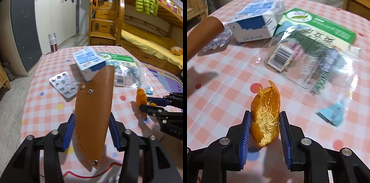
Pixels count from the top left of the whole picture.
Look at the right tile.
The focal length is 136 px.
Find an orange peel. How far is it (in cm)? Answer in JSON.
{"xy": [266, 118], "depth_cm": 10.9}
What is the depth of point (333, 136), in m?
0.12
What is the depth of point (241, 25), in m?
0.19
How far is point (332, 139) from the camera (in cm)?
12.1
